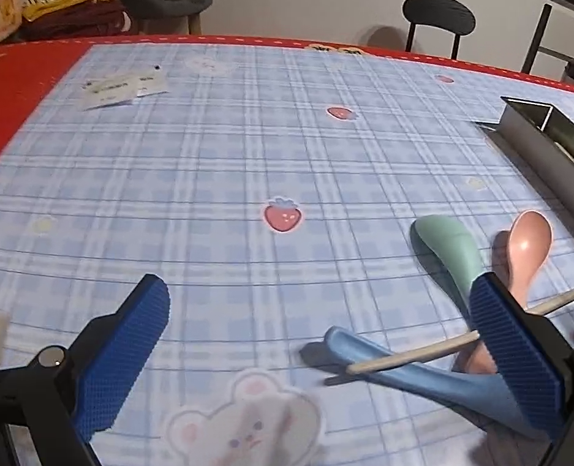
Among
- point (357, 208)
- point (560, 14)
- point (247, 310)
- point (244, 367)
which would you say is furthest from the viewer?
point (560, 14)

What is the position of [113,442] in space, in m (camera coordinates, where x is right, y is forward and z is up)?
(-0.077, 0.135, -0.095)

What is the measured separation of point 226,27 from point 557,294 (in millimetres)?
1211

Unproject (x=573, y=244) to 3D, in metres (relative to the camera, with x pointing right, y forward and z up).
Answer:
(0.235, 0.249, -0.019)

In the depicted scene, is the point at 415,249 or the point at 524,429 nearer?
the point at 524,429

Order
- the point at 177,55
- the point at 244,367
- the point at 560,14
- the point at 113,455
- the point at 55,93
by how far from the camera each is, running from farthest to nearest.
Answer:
the point at 560,14, the point at 177,55, the point at 55,93, the point at 244,367, the point at 113,455

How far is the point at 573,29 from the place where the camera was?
1.162 m

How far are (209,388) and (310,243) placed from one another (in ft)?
0.357

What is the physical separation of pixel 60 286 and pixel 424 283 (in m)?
0.212

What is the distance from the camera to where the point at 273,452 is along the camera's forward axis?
0.144 meters

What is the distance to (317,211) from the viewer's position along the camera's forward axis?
252 millimetres

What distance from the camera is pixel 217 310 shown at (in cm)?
19.2

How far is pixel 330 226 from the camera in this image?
244 millimetres

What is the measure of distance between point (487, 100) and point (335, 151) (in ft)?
0.947

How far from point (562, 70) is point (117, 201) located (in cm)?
192.3

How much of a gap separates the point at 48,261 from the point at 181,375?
0.108m

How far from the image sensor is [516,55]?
126.8 centimetres

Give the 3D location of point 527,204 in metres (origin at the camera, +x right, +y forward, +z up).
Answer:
(0.209, 0.283, 0.019)

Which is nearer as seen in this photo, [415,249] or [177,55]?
[415,249]

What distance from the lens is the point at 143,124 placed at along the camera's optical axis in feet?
0.998

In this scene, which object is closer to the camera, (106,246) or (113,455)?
(113,455)

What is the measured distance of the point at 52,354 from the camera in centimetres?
7.1

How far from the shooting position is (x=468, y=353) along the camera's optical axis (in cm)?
18.3
